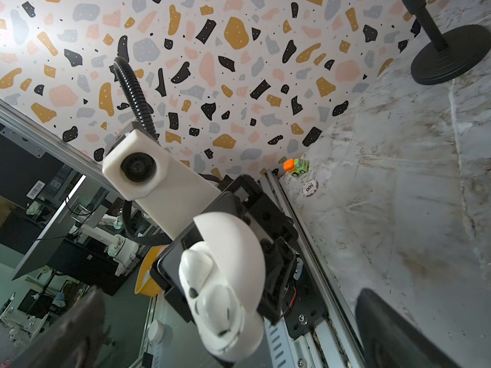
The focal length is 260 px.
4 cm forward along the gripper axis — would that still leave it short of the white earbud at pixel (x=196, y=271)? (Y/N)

N

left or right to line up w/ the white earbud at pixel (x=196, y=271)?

Pretty sure it's left.

